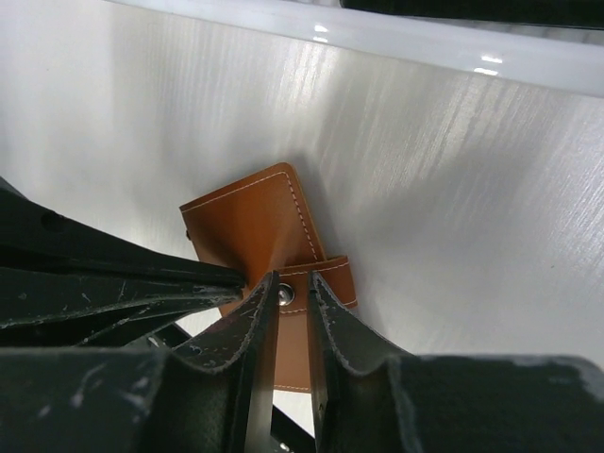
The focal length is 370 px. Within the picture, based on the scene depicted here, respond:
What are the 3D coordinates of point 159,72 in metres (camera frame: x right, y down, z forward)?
(-0.074, -0.082, 0.191)

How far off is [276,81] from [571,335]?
0.466 ft

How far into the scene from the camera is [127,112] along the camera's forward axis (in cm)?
21.5

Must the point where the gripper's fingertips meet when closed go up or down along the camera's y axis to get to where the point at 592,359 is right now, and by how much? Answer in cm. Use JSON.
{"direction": "down", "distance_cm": 2.1}

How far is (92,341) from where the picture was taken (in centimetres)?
16.5

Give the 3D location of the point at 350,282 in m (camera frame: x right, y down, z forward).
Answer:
(0.020, 0.022, 0.154)

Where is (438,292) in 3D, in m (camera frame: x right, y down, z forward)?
(0.052, 0.024, 0.140)

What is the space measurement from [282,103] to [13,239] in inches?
4.27

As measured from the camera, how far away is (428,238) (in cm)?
13.6

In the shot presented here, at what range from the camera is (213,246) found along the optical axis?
184 mm

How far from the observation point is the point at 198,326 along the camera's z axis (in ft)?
0.781

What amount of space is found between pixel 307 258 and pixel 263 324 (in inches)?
2.56

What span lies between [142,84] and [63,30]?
0.081 m

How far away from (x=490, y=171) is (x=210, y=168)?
0.130m

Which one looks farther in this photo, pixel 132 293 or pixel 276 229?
pixel 276 229

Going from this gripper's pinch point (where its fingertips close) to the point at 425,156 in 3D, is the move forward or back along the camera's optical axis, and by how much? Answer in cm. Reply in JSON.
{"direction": "back", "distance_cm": 2.0}

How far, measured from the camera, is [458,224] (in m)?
0.129

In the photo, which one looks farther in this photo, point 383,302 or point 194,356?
point 383,302

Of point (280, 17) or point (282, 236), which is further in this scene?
point (282, 236)

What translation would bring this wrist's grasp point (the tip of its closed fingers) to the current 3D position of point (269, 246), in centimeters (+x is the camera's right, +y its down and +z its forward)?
(-1.1, -1.3, 1.4)

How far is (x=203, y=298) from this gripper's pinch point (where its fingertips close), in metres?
0.042

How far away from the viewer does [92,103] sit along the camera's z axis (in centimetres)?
23.2

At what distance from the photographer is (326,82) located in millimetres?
142

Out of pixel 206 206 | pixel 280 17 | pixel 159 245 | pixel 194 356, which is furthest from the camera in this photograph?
pixel 159 245

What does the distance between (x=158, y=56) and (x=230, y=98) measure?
0.054 meters

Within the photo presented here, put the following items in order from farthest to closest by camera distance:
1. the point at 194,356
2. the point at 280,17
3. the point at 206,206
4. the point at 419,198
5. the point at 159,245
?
the point at 159,245, the point at 206,206, the point at 419,198, the point at 280,17, the point at 194,356

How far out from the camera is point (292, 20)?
0.099 meters
